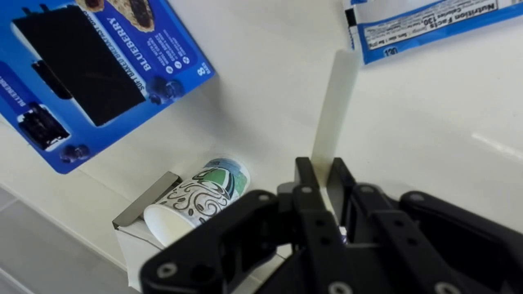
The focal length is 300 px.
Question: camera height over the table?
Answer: It's 24.6 cm up.

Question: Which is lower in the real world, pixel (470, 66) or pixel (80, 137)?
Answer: It's pixel (470, 66).

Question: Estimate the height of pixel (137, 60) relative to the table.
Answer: It's 7.1 cm up.

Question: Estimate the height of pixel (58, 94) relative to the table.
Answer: It's 14.1 cm up.

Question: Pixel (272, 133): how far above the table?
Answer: Its height is 0.0 cm.

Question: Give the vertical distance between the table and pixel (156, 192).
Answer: It's 4.6 cm up.

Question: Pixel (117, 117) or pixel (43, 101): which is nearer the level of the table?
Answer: Pixel (117, 117) is lower.

